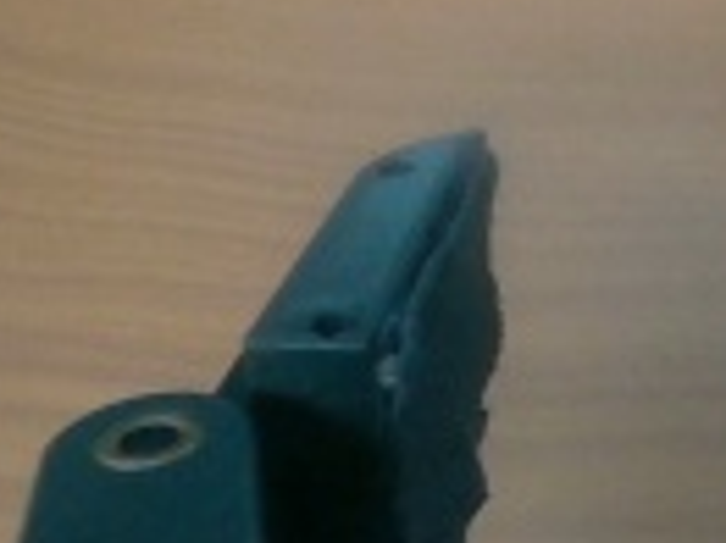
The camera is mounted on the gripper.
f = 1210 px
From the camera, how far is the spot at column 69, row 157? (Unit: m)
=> 0.226 m
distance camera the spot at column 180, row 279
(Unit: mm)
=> 205 mm
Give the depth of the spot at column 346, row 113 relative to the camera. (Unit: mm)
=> 202 mm
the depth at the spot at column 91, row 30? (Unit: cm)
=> 23.6 cm
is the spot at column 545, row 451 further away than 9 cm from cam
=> yes
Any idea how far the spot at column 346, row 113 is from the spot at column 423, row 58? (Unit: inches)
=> 0.6 in
